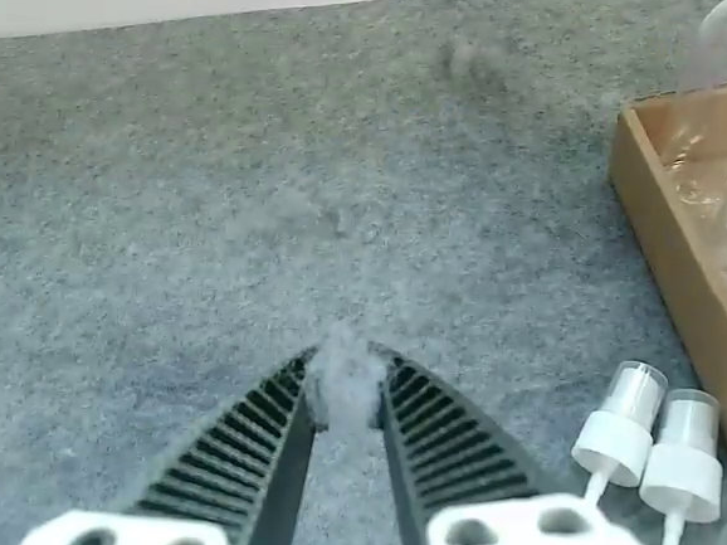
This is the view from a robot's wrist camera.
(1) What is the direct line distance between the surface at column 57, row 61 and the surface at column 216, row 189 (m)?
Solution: Best guess: 0.205m.
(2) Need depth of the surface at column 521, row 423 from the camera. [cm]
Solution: The surface at column 521, row 423 sits about 22.4cm away.
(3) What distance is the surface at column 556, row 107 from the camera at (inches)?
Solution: The depth is 12.4in.
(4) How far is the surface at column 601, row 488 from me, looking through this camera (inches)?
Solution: That's 8.0in.
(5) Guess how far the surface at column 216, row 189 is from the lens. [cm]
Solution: 31.9cm.
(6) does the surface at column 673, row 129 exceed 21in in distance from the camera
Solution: no
